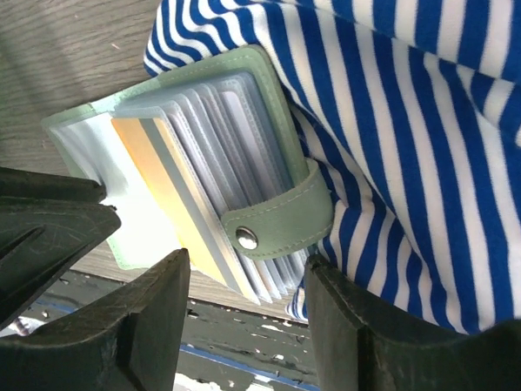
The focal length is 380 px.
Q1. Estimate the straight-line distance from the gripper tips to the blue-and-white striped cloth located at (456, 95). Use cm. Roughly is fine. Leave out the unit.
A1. 9

